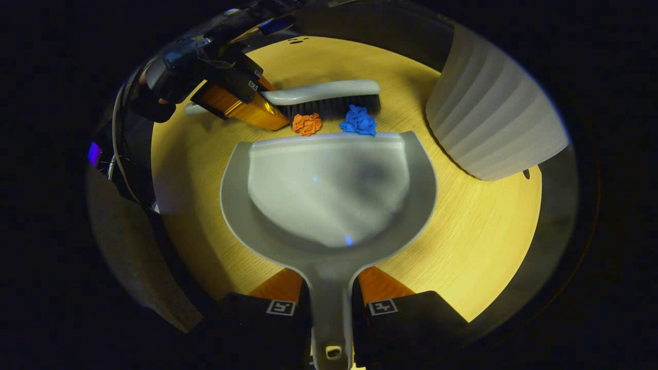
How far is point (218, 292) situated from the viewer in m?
0.146

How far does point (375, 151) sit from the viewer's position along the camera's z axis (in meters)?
0.176

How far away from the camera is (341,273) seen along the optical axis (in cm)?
10.9

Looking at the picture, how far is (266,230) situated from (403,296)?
0.141 m

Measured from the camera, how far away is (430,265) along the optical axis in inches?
5.55

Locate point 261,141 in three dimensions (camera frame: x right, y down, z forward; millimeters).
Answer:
(-86, -68, 187)

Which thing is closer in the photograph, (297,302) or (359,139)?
(297,302)

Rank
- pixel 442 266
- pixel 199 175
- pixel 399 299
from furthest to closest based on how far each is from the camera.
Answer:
pixel 199 175 > pixel 442 266 > pixel 399 299

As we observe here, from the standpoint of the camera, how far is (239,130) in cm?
21.7

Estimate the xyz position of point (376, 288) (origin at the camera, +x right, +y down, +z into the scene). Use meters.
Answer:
(0.031, 0.076, 0.088)

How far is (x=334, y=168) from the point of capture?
0.583ft

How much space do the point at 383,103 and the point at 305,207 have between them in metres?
0.207

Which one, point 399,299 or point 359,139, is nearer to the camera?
point 399,299

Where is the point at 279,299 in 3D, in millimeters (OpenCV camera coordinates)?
(-31, 77, 76)

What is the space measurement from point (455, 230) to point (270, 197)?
22.4 centimetres

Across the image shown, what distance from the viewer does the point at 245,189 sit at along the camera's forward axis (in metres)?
0.171

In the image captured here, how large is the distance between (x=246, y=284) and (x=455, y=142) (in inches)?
12.68

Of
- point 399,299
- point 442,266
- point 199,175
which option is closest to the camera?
point 399,299

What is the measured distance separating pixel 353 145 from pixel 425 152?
0.262 ft

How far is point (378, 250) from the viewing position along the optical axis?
130mm

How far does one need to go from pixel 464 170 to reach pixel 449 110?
9.8 cm

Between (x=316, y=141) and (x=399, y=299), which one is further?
(x=316, y=141)

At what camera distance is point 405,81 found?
23.1cm
